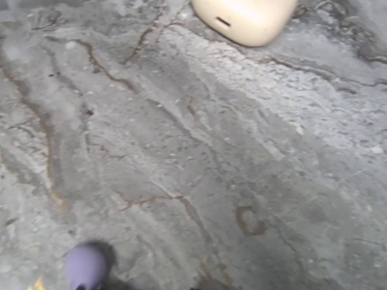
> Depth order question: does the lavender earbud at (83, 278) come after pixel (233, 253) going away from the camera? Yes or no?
no
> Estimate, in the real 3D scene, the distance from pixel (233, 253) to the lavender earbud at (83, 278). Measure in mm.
63
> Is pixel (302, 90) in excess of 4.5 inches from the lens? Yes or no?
yes
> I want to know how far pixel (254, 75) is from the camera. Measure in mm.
148
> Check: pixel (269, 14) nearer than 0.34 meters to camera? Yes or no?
yes
